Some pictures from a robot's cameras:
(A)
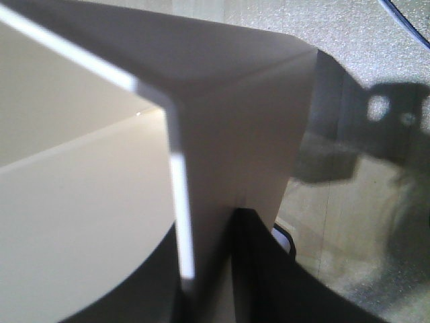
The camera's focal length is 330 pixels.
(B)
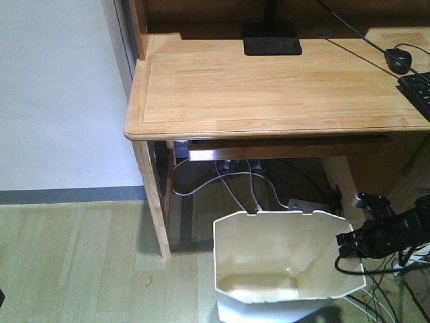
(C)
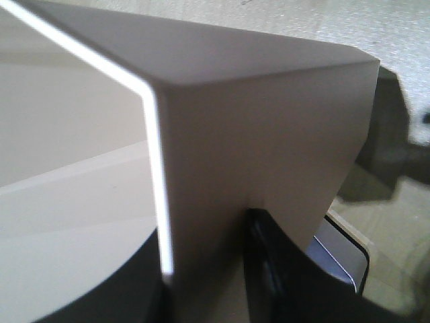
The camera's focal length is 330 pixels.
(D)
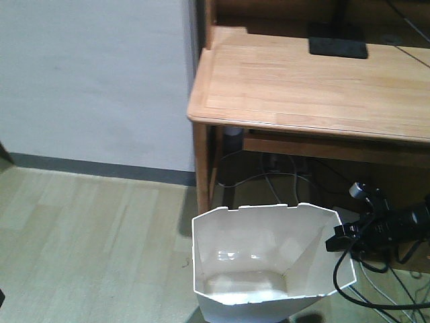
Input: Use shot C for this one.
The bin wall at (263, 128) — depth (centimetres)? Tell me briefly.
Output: Estimated at 11cm.
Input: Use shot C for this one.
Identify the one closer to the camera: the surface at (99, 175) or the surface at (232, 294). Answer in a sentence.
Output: The surface at (232, 294) is closer to the camera.
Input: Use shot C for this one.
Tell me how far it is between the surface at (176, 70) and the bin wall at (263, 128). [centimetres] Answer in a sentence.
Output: I get 4cm.
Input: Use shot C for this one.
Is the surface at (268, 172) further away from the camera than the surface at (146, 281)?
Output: Yes
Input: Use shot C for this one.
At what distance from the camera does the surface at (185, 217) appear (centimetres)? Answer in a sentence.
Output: It's roughly 9cm from the lens.
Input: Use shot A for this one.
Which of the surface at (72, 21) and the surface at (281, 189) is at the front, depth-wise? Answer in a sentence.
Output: The surface at (72, 21) is the nearer one.
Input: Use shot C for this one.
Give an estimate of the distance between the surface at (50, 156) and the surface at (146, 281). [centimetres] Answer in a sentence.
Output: The distance is about 35cm.
